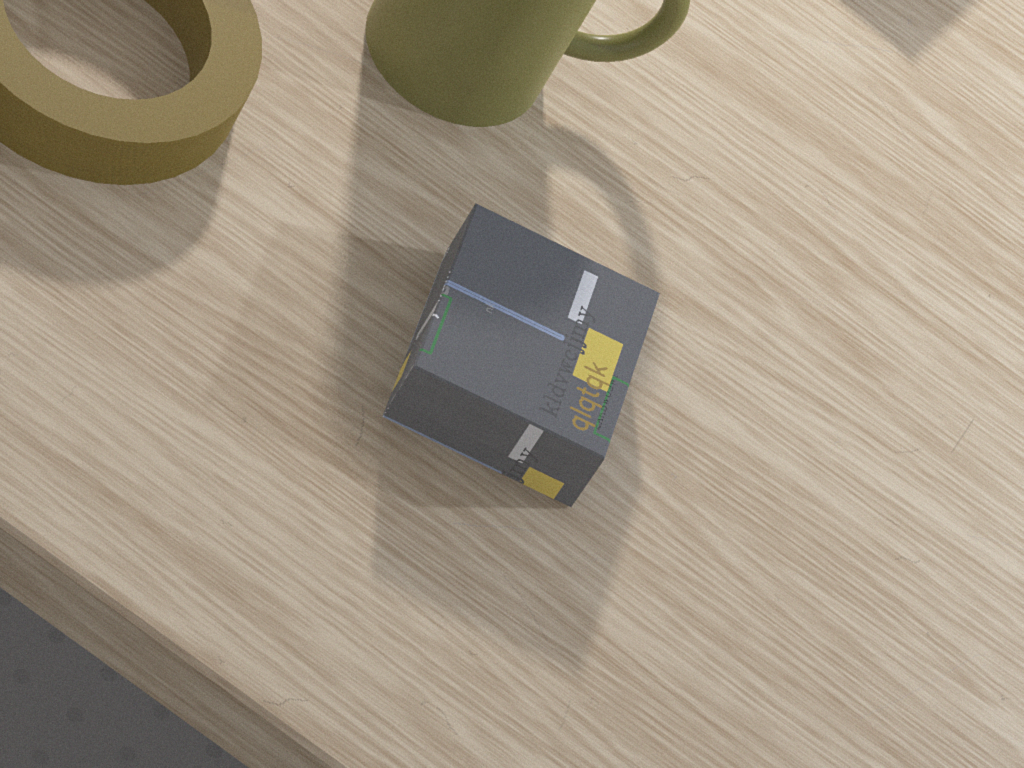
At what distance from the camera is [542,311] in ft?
5.20

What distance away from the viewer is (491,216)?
1602 mm

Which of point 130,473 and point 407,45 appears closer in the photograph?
point 130,473

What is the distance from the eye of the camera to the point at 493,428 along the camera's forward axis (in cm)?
156.1

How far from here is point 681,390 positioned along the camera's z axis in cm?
163.1

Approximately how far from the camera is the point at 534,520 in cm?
157.1

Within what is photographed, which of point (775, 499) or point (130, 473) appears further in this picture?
point (775, 499)

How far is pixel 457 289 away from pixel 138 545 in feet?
0.50

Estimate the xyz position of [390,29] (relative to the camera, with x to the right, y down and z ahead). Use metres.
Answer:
(-0.044, -0.127, 1.655)

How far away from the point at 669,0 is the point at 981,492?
0.687 feet

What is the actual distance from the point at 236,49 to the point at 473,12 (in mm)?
84

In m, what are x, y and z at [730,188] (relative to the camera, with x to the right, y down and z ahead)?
(0.080, -0.072, 1.699)

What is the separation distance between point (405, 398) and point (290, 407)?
1.53 inches

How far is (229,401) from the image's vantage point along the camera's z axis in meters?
1.55

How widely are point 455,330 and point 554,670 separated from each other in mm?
122

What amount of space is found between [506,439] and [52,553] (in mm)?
169

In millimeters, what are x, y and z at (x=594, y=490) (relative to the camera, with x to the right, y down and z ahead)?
(28, 37, 1589)

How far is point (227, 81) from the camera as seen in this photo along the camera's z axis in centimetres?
160.2

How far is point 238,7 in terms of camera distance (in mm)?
1624

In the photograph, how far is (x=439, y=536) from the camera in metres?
1.55
